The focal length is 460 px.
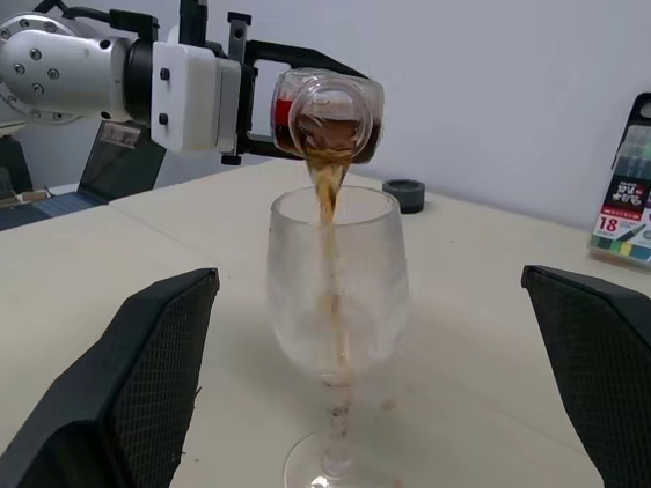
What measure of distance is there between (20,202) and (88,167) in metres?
0.149

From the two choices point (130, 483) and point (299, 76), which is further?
point (299, 76)

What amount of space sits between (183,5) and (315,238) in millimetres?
139

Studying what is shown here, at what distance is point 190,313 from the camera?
0.084 metres

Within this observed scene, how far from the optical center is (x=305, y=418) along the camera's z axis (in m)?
0.310

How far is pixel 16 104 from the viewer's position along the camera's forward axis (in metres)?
0.238

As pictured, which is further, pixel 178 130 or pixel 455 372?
pixel 455 372

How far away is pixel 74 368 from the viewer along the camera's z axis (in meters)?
0.063

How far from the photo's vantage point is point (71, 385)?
6.1 cm

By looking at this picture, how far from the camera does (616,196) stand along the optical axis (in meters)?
0.515

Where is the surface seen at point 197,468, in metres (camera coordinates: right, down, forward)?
(-0.077, 0.136, 0.273)

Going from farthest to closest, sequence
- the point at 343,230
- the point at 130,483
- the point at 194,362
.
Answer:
the point at 343,230
the point at 194,362
the point at 130,483

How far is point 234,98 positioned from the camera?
9.05 inches

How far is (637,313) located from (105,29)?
10.82 inches

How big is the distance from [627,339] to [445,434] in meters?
0.256

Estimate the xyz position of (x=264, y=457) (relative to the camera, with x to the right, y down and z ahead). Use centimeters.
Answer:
(-3.8, 13.3, 28.1)

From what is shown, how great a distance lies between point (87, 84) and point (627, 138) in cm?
56.1

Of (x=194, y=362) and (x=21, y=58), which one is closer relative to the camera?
(x=194, y=362)

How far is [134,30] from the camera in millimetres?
243

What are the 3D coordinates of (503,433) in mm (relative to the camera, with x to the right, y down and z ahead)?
(118, 126, 299)

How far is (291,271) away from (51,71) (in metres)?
0.164

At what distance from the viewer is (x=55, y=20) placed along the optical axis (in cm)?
22.2

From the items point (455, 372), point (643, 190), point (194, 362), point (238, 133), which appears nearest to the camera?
point (194, 362)
